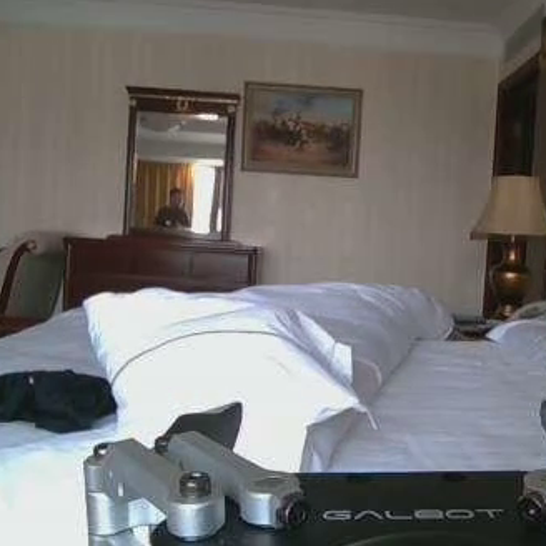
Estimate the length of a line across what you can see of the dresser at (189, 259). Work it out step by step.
Real size ≈ 115.7 cm
Edge pixels: (65, 273), (260, 252)
Size in pixels = sqrt((260 - 65)^2 + (273 - 252)^2) = 196 px
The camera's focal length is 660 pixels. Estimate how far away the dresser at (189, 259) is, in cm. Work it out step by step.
Distance from the camera = focal length * real size / size in pixels = 660 * 115.7 / 196 = 389.6 cm
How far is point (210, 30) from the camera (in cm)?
432.7
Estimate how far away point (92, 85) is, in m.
4.289
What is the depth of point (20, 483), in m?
0.868
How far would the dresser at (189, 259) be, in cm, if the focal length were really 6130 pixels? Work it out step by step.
Distance from the camera = focal length * real size / size in pixels = 6130 * 115.7 / 196 = 3618.6 cm
